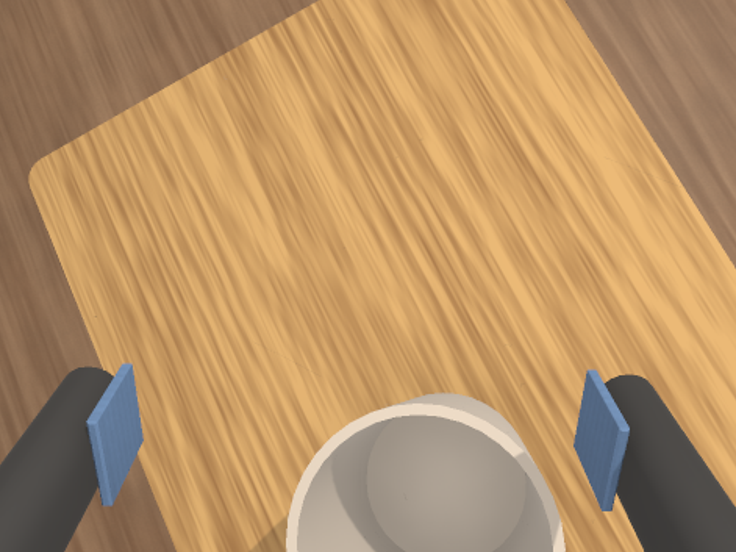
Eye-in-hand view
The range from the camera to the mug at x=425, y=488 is 283 millimeters.
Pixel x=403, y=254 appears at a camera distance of 303 millimeters.
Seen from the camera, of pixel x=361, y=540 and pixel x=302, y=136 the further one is pixel x=302, y=136.
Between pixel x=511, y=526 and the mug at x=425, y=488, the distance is 38 millimeters.
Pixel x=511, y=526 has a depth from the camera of 275 millimeters.
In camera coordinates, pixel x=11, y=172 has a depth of 344 millimeters.
